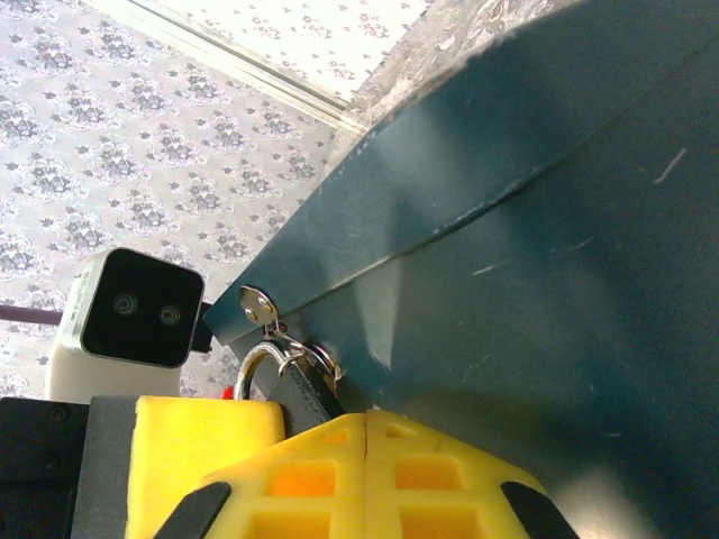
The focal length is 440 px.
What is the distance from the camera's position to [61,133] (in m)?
0.618

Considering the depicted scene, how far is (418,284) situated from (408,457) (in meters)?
0.029

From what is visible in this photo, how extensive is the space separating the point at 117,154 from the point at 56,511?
0.631m

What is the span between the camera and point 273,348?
118mm

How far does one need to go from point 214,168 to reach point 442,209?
701 millimetres

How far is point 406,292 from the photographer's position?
73mm

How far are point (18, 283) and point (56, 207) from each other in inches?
4.46

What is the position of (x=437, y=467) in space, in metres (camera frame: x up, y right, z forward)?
(-0.033, 0.013, 0.072)

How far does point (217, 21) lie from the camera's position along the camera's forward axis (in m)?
0.676

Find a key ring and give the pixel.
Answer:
(326, 359)

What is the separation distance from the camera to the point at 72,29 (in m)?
0.640

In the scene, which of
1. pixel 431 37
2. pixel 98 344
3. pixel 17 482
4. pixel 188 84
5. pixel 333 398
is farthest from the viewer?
pixel 188 84

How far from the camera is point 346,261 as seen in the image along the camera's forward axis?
79 mm

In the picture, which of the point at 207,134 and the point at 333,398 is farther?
the point at 207,134

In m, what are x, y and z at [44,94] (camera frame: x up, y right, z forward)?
(0.249, -0.449, 0.615)

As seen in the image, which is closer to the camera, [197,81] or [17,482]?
[17,482]

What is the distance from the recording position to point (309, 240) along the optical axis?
83 mm

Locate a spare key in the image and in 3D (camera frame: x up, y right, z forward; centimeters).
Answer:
[256, 303], at (-0.9, -2.7, 11.6)

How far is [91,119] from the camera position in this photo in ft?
2.084
